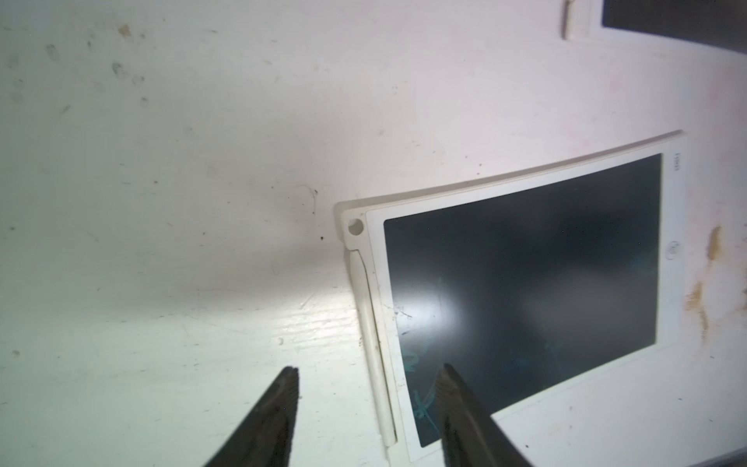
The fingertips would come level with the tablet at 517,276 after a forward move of 76 millimetres.
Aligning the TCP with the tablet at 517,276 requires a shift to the right.
